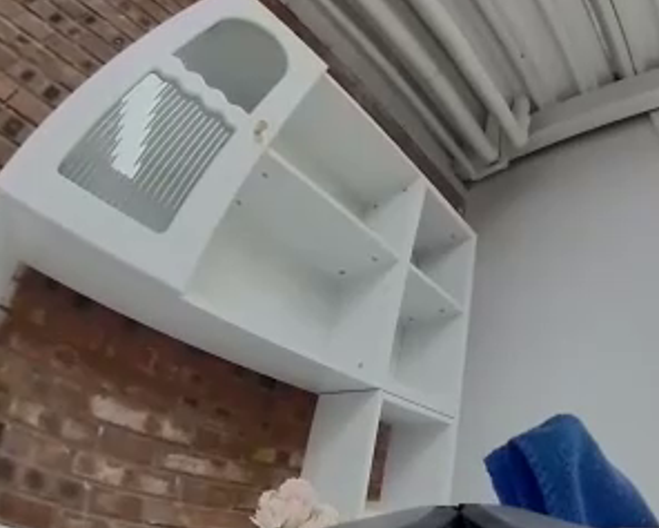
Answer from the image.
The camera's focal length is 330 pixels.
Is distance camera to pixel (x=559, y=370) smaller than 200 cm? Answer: Yes.
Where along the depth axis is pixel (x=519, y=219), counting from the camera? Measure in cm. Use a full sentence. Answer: From where the picture was taken, pixel (x=519, y=219) is about 146.8 cm away.
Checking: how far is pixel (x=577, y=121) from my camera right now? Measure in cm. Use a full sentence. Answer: From the viewpoint of this photo, pixel (x=577, y=121) is 139.4 cm away.
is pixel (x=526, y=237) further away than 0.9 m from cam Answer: Yes.
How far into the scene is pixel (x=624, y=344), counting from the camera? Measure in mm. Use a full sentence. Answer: Pixel (x=624, y=344) appears at a camera distance of 780 mm.
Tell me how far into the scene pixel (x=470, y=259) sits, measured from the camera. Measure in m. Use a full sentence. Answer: The range from the camera to pixel (x=470, y=259) is 1.085 m.
